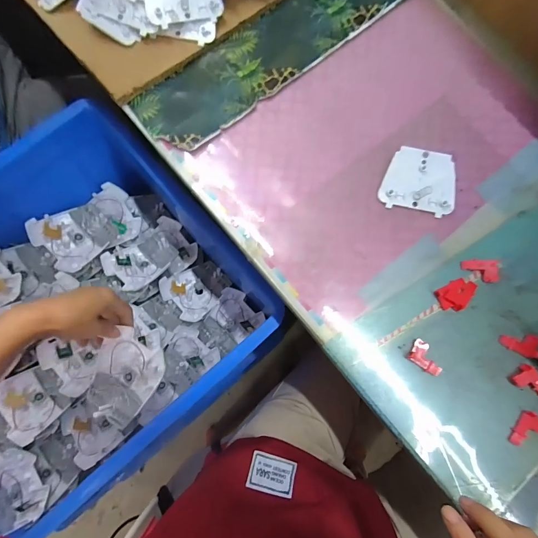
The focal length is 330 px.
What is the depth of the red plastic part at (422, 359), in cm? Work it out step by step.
Edges: (411, 347), (442, 370)
True size ≈ 4.0 cm
Size in the image = √((442 - 411)² + (370 - 347)²) = 39 px
Distance from the camera = focal length · true size / size in the image = 330 · 4.0 / 39 = 33.8 cm
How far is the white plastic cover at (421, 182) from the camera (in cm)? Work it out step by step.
Edges: (378, 189), (455, 204)
True size ≈ 8.8 cm
Size in the image = √((455 - 378)² + (204 - 189)²) = 78 px
Distance from the camera = focal length · true size / size in the image = 330 · 8.8 / 78 = 37.2 cm
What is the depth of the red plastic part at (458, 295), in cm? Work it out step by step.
Edges: (433, 294), (475, 294)
True size ≈ 4.4 cm
Size in the image = 475 - 433 = 42 px
Distance from the camera = focal length · true size / size in the image = 330 · 4.4 / 42 = 34.6 cm
